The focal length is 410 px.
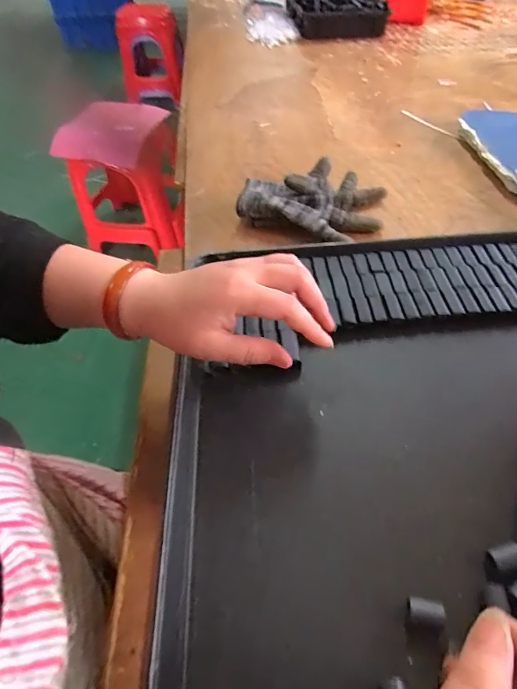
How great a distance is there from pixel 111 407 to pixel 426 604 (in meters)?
1.234

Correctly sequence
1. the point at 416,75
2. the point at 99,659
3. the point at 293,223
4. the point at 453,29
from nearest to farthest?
the point at 99,659 < the point at 293,223 < the point at 416,75 < the point at 453,29

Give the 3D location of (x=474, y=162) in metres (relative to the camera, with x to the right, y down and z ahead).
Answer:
(0.320, -0.272, 0.545)

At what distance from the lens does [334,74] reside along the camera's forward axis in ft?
2.731

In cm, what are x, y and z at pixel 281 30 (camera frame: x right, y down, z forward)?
(6.4, -86.4, 100.4)

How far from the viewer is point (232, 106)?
742mm

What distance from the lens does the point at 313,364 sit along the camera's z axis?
0.370m

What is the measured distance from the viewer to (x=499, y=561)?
0.854ft

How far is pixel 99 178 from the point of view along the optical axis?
73.17 inches

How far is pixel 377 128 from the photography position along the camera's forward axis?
2.128 feet

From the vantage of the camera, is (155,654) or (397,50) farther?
(397,50)

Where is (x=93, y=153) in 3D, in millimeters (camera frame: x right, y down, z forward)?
(-528, -638, 1322)

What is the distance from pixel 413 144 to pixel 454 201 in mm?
166

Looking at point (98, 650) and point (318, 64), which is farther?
point (318, 64)

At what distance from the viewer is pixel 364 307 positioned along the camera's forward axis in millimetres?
384

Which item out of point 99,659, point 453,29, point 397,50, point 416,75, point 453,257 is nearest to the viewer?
point 99,659

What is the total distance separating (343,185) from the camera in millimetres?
510

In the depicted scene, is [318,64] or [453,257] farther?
[318,64]

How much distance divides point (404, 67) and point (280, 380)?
34.64 inches

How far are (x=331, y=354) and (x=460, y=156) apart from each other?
432 millimetres

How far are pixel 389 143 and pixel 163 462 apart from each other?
568 mm

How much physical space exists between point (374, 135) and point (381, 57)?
1.503 ft

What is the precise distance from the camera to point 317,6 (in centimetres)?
96.5
